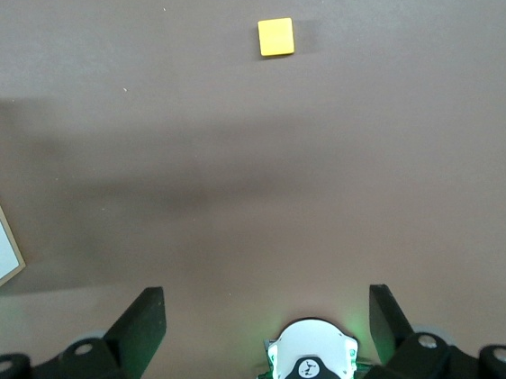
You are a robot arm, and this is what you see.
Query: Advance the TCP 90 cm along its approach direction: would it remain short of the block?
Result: No.
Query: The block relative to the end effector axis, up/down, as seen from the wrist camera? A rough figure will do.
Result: 21 cm up.
